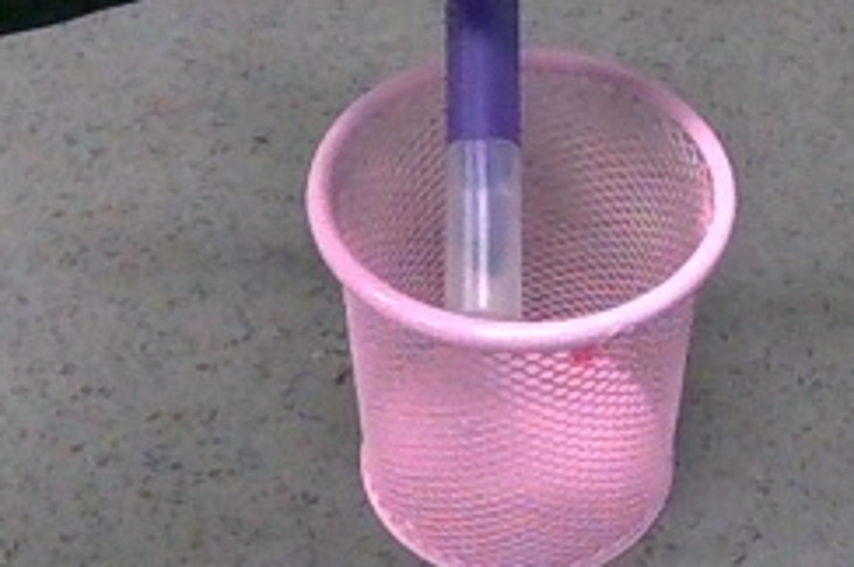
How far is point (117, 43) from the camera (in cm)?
47.9
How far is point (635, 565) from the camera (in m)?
0.344
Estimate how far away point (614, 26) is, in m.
0.488
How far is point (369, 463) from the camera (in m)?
0.358
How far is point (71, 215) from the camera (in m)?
0.428
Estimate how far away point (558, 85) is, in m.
0.319
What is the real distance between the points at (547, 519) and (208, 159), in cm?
18.6
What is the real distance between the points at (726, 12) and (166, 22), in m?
0.201
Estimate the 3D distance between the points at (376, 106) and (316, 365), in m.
0.095
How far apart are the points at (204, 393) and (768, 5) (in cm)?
25.4
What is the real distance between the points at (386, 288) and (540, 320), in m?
0.032
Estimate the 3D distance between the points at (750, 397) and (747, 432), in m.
0.013
